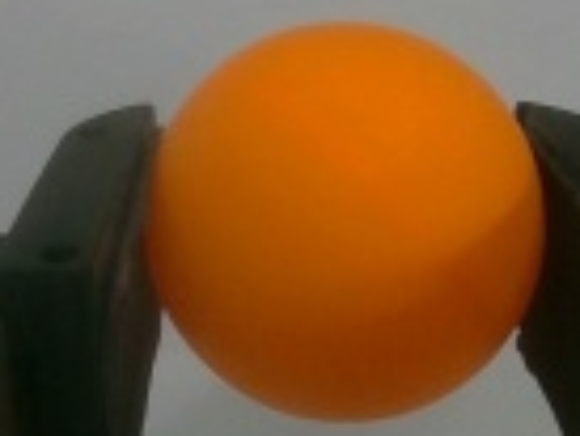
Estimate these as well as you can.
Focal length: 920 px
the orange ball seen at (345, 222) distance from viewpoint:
69 mm
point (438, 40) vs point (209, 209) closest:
Point (209, 209)
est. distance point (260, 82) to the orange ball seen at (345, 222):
14 mm
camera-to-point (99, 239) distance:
74 mm
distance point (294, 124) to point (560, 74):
211 mm
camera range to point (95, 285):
71 mm
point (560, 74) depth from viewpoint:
265 mm
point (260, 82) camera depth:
74 mm
